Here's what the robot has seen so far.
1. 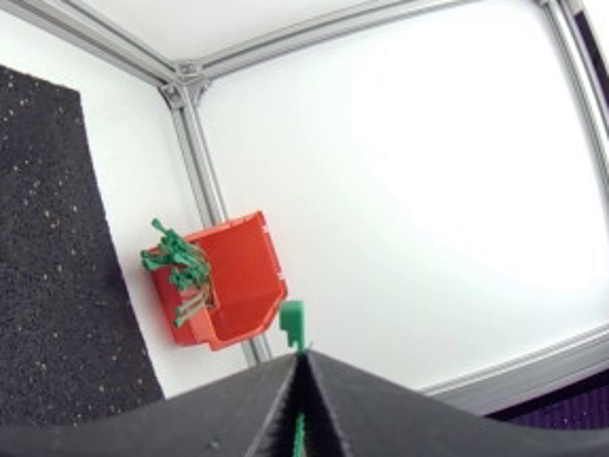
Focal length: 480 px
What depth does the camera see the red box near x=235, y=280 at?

Close to 76.1 centimetres.

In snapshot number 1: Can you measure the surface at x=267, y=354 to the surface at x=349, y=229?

Around 27.5 centimetres, point to point.

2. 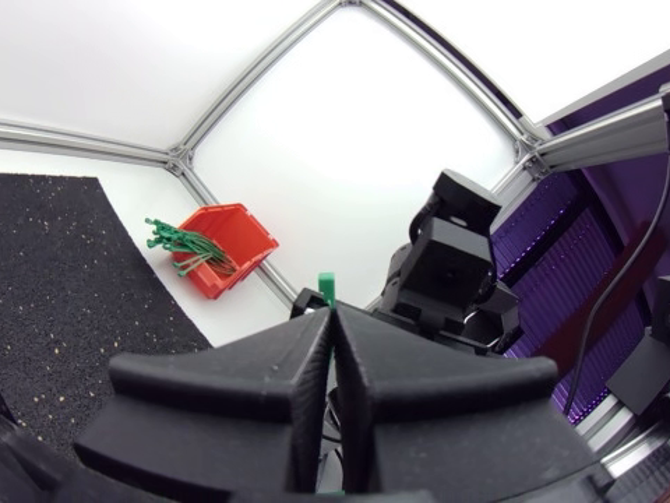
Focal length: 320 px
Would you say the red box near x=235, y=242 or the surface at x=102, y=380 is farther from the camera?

The red box near x=235, y=242 lies farther out.

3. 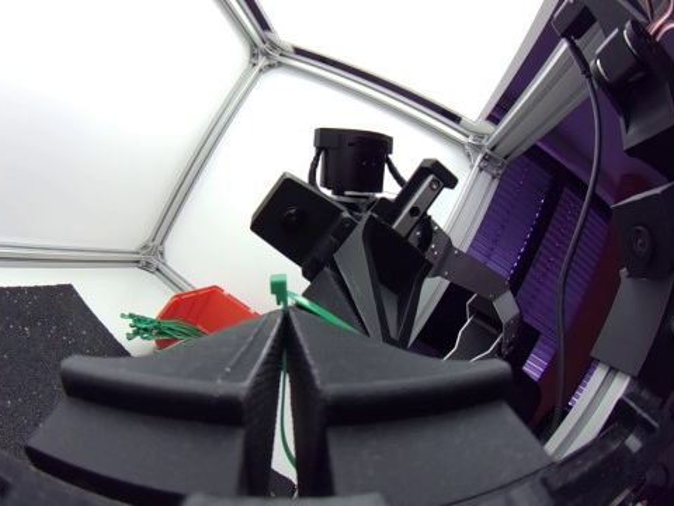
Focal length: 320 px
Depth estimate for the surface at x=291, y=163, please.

The surface at x=291, y=163 sits about 84.1 centimetres away.

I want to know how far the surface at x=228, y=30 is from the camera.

Depth: 67.3 centimetres.

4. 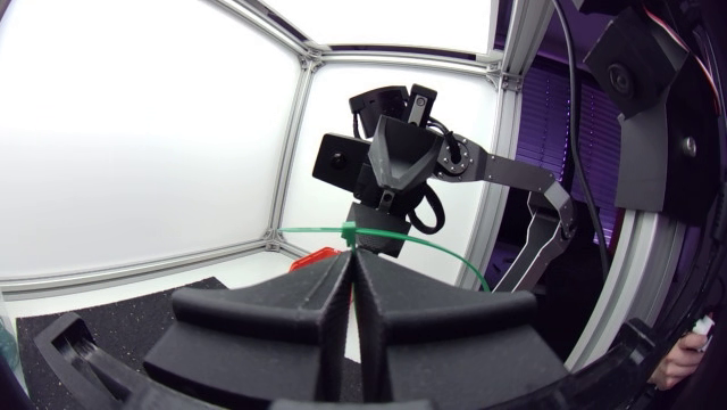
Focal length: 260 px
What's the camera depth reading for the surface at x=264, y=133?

It's about 86.5 centimetres away.

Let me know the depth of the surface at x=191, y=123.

The depth is 58.8 centimetres.

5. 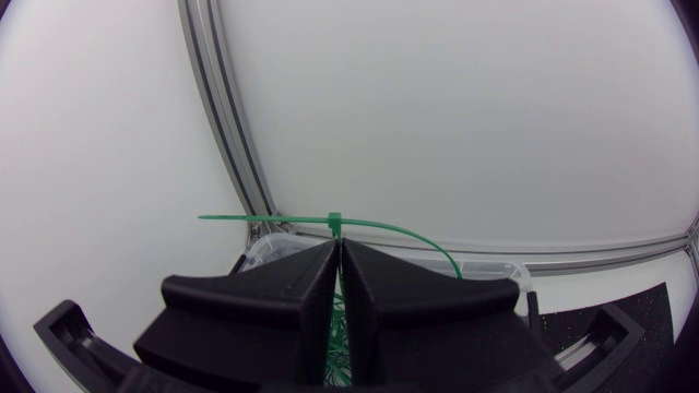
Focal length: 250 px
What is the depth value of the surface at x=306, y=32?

It's roughly 26.1 centimetres from the lens.

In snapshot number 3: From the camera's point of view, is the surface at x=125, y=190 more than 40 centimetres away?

Yes.

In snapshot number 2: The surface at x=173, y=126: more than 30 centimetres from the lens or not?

Yes.

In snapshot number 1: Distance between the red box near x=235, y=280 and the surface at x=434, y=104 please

Looks like 47.1 centimetres.

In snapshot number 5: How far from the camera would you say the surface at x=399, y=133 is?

30.6 centimetres or so.

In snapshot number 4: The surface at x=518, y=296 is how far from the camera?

Its depth is about 3.7 centimetres.

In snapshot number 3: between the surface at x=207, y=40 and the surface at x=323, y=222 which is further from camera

The farther one is the surface at x=207, y=40.

